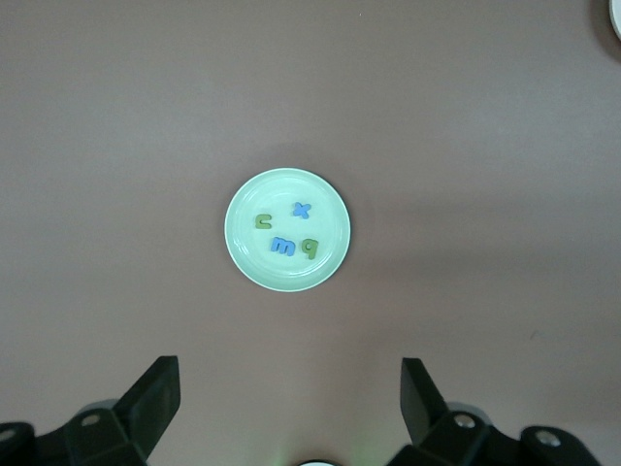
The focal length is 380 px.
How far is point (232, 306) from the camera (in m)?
0.65
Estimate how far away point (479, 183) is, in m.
0.60
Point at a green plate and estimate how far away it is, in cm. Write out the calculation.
Position in the image: (332, 228)
Edges: (224, 230), (350, 230)
Size in the image = 350 - 224 = 126 px
True size ≈ 20.1 cm
Distance = focal length * true size / size in the image = 380 * 20.1 / 126 = 60.6 cm
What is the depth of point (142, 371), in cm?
67.7
